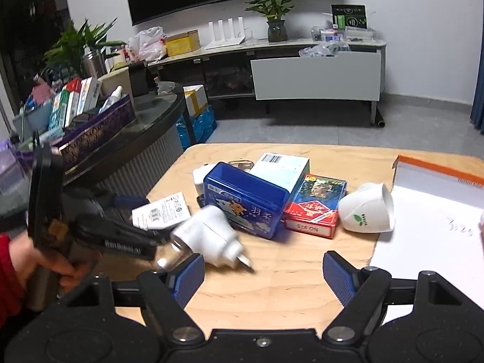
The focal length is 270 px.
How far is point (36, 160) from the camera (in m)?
0.149
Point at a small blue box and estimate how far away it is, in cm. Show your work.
Location: (251, 201)
Opposite edges: (203, 182), (281, 216)
Size in the image = sqrt((281 - 203)^2 + (216 - 182)^2) = 85 px
True size: about 9.0 cm
Depth = focal length * true size / size in the image = 270 * 9.0 / 85 = 28.6 cm
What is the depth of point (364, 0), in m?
1.160
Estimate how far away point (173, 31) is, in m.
1.496
